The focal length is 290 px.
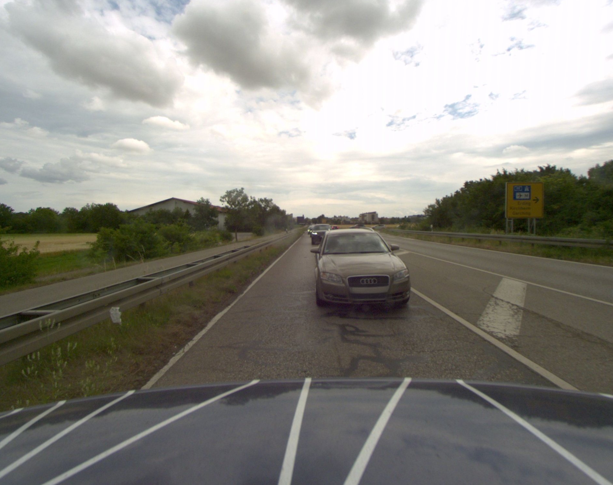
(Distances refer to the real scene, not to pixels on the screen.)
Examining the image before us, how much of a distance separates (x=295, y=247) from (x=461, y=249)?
10993 mm

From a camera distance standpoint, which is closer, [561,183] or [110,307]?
[110,307]

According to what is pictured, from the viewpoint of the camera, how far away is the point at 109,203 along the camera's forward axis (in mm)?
72755

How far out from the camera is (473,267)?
10.4m

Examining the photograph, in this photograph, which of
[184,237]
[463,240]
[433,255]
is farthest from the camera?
[184,237]

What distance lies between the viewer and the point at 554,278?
26.5ft

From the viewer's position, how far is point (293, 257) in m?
15.5

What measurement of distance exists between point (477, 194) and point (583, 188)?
26.3ft

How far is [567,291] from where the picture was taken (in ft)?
21.9

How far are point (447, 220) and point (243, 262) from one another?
1451 inches

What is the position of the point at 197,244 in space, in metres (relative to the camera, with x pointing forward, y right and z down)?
(25.13, -9.21, 0.09)

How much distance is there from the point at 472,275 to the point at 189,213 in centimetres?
7385

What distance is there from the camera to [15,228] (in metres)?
73.7

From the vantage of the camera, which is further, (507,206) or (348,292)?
(507,206)

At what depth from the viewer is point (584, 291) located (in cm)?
660

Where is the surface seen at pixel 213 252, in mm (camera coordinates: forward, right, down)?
(20567, -6451, 677)

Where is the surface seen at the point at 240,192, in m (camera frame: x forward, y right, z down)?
(36.81, -8.31, -6.28)

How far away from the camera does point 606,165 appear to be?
29655 mm

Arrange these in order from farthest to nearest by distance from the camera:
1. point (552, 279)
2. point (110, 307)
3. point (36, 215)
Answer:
point (36, 215) > point (552, 279) > point (110, 307)

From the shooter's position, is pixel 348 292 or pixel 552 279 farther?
pixel 552 279

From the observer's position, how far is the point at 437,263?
11589 mm

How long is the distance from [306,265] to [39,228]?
3583 inches

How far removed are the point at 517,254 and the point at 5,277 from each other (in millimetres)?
18883
